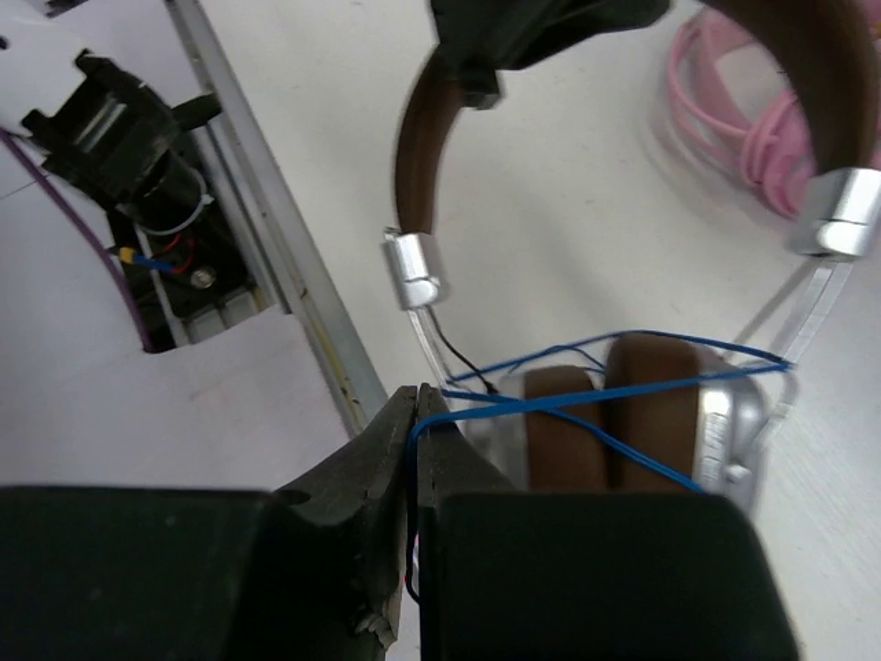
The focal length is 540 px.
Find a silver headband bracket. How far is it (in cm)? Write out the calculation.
Location: (836, 227)
Endpoints: (830, 257), (848, 168)
Size in the image = √((848 - 830)² + (257 - 168)²) = 91 px
True size ≈ 2.8 cm
Depth = focal length · true size / size in the image = 540 · 2.8 / 91 = 16.6 cm
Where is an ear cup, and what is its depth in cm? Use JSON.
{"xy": [655, 423], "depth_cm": 16.0}
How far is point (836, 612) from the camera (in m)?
0.312
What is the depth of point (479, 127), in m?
0.445
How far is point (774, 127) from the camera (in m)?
0.337
